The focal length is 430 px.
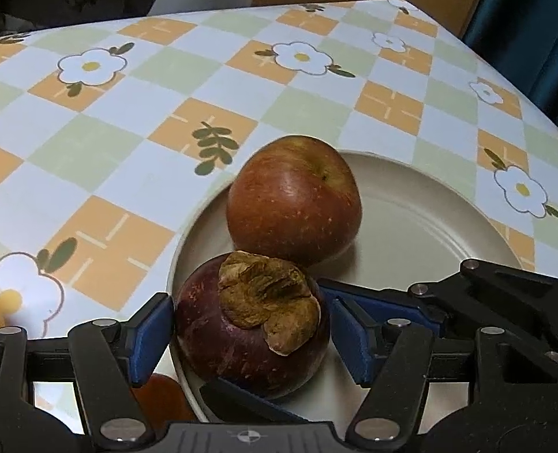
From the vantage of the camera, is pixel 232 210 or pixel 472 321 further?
pixel 232 210

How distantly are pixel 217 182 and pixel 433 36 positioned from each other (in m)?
0.36

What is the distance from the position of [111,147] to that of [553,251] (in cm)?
31.7

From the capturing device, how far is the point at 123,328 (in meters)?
0.10

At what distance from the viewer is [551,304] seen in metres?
0.13

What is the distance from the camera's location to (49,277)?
19.0cm

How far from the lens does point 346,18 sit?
0.44 meters

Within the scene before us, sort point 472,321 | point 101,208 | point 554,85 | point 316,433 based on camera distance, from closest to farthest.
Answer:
point 316,433, point 472,321, point 101,208, point 554,85

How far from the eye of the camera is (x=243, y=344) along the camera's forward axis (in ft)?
0.43

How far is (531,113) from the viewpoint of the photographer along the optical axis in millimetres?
399

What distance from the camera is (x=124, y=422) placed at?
63 mm

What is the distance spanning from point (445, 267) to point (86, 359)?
0.20m

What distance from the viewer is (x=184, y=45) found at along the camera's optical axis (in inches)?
13.20

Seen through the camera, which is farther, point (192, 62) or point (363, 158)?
point (192, 62)

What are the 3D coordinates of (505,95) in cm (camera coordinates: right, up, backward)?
(24.7, 13.7, -40.6)

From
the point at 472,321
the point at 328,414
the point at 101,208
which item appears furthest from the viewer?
the point at 101,208

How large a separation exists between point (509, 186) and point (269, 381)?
0.881 feet

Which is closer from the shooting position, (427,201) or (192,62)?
(427,201)

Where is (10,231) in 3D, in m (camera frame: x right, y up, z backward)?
(-0.141, -0.005, -0.197)

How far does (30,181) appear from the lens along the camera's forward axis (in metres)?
0.22

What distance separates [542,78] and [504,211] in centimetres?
35.4

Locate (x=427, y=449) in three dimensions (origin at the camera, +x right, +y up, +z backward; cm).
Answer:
(2.3, -3.4, -5.7)

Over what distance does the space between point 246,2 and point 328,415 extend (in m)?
1.17
